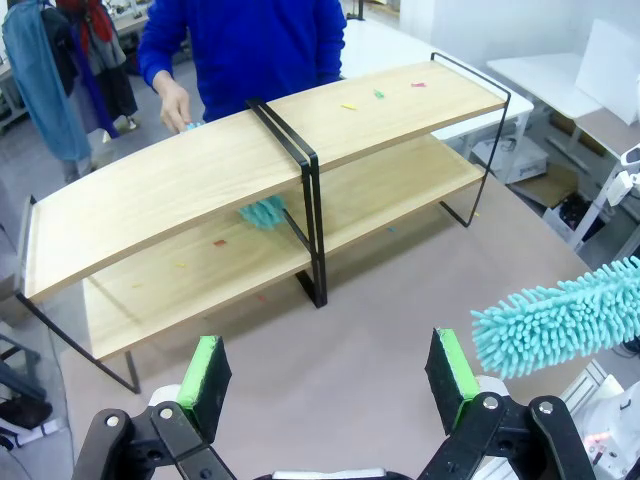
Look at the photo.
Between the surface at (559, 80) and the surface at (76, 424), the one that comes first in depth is the surface at (76, 424).
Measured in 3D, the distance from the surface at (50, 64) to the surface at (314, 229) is 94 inches.
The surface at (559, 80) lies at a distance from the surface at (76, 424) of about 95 inches.
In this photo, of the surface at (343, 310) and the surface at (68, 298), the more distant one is the surface at (68, 298).
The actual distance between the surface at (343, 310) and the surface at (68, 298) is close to 67 inches.
